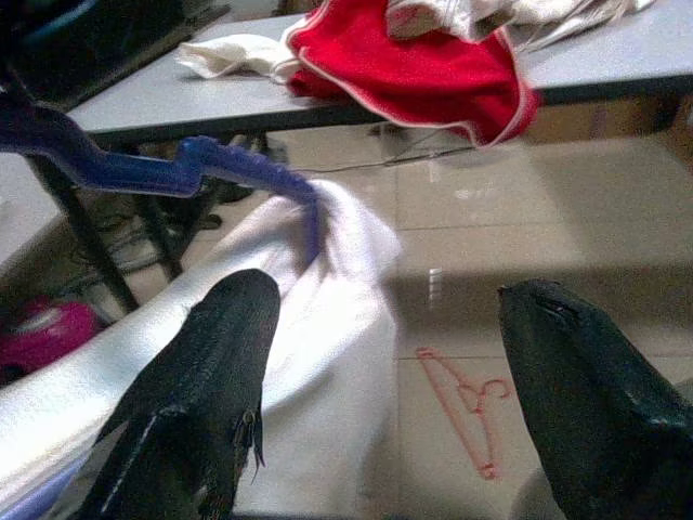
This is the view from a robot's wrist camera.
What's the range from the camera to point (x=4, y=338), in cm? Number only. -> 93.2
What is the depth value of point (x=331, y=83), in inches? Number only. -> 18.7
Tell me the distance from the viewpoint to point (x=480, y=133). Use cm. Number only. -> 46.1
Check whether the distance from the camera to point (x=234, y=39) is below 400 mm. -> no
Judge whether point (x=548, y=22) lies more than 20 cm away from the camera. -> yes
